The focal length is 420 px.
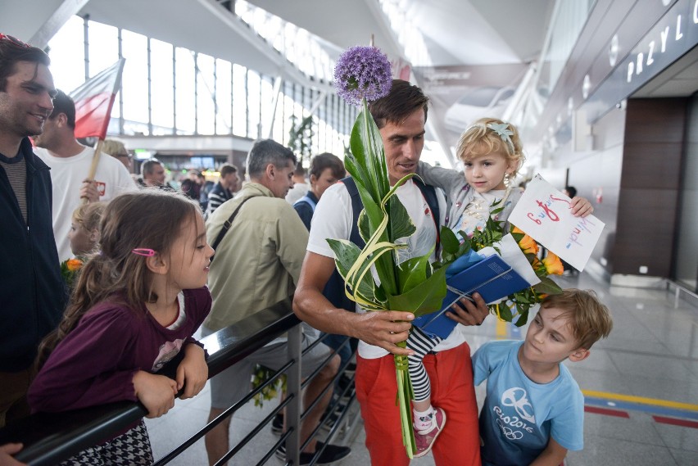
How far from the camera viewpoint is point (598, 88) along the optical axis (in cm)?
851

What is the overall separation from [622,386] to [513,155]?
8.87 ft

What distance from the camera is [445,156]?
37125 mm

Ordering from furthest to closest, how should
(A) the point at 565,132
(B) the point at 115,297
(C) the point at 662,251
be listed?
1. (A) the point at 565,132
2. (C) the point at 662,251
3. (B) the point at 115,297

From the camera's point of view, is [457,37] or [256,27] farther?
[457,37]

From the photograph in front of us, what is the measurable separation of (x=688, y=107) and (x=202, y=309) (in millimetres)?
8232

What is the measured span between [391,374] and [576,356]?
727 millimetres

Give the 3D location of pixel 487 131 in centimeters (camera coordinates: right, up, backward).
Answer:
(64, 47, -197)

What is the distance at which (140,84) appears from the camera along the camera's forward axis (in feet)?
75.9

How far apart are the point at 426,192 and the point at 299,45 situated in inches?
1089

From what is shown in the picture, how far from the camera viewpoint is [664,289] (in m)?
6.97

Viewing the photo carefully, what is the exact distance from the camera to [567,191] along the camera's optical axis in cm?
888

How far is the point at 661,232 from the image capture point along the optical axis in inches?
276

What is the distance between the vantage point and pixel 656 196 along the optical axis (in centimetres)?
702

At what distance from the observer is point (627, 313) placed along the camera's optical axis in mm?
5547

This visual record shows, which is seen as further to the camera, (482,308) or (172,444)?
(172,444)

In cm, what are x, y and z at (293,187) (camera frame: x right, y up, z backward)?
(-82, 67, -625)

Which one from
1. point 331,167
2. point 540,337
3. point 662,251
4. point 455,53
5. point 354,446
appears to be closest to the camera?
point 540,337

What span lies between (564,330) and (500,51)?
81.8ft

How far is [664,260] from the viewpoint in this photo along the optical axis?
7.00m

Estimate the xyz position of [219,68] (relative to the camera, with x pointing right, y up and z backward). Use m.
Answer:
(-8.34, 10.65, -27.38)

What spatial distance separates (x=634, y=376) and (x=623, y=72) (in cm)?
538

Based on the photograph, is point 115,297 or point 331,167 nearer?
point 115,297
